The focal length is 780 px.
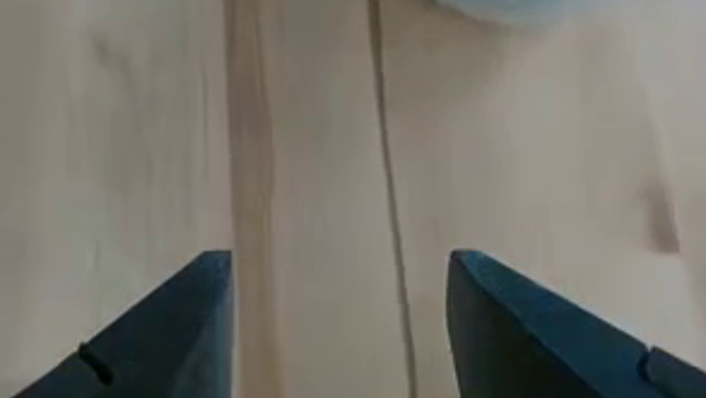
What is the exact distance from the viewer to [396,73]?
0.759 ft

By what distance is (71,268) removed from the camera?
7.68 inches

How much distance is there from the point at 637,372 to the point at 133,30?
17.8cm

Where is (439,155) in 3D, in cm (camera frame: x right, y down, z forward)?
(2.4, -1.3, 22.8)

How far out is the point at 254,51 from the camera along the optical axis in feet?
0.729

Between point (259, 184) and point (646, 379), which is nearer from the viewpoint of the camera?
point (646, 379)

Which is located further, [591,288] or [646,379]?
[591,288]

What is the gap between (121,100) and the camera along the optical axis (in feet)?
0.686

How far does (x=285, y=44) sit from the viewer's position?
0.225m

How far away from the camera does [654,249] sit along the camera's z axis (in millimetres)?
237

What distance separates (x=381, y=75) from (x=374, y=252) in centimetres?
5.2

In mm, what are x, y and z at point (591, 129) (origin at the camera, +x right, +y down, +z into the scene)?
(71, -21, 243)

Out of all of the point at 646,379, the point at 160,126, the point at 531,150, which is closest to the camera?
the point at 646,379

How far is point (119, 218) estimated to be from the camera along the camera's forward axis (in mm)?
201

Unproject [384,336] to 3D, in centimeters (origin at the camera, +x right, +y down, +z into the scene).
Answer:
(0.8, 3.6, 21.1)

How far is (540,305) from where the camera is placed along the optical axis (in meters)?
0.091

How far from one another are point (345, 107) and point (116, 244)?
0.244ft

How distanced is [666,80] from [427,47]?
0.257 ft

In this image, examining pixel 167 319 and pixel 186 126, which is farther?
pixel 186 126

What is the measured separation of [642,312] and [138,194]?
144 millimetres

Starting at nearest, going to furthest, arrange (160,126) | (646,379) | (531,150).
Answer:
(646,379) → (160,126) → (531,150)

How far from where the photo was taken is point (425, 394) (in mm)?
209

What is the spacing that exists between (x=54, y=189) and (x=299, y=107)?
0.231 ft
